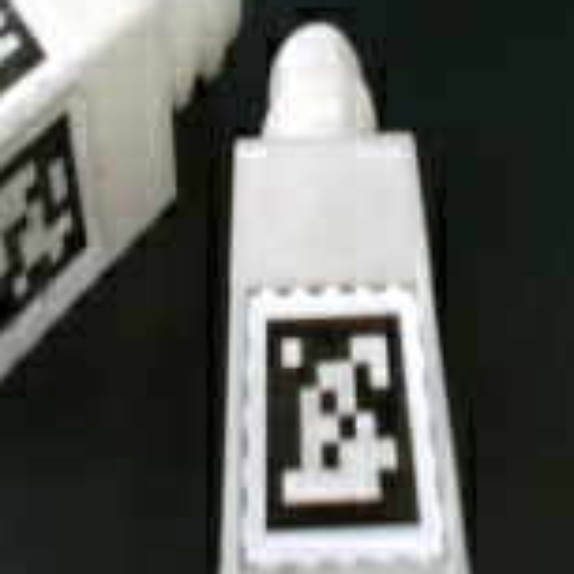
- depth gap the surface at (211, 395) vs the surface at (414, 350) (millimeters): 40
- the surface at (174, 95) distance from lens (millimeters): 130
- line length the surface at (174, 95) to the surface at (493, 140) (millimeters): 81
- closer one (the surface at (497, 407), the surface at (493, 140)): surface at (497, 407)
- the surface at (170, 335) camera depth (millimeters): 122
